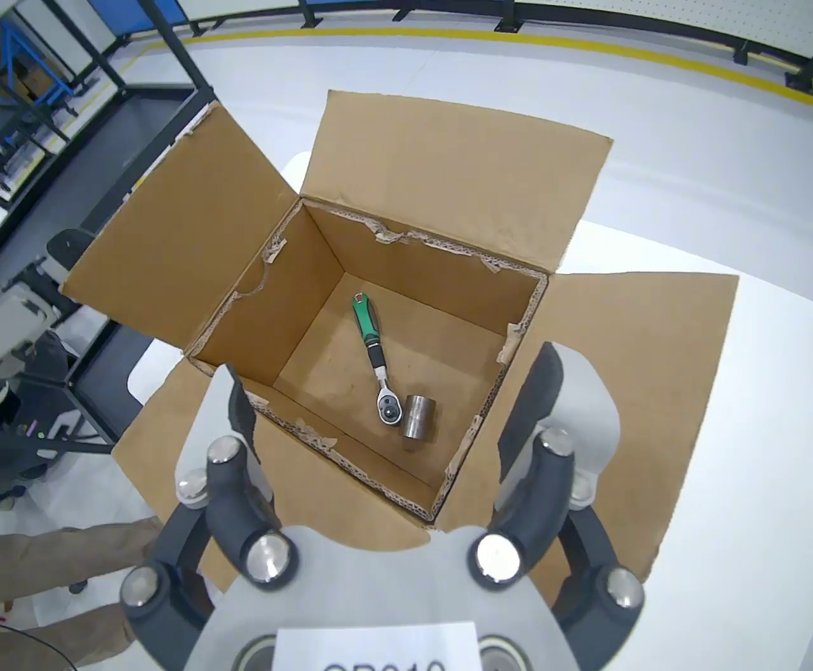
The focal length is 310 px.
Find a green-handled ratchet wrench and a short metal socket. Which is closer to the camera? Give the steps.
Green-handled ratchet wrench: pixel (368, 333), depth ≈ 43.2 cm
Short metal socket: pixel (418, 417), depth ≈ 37.0 cm
Depths: 37.0 < 43.2
Closer to the camera: short metal socket
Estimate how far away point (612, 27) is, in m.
1.476
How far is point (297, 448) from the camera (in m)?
0.258
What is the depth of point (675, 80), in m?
1.345
